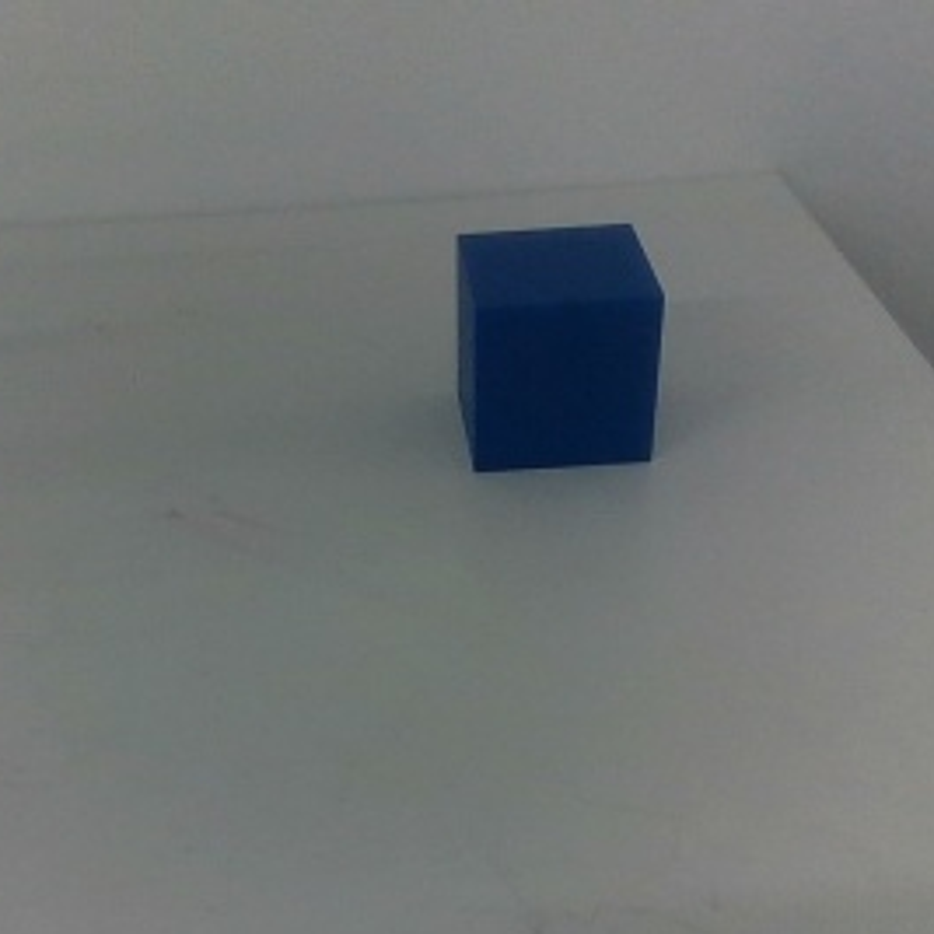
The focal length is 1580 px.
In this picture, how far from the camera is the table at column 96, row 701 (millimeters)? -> Close to 374mm.
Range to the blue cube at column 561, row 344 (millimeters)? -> Roughly 426mm from the viewpoint.
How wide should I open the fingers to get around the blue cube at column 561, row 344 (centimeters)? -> About 5cm across.
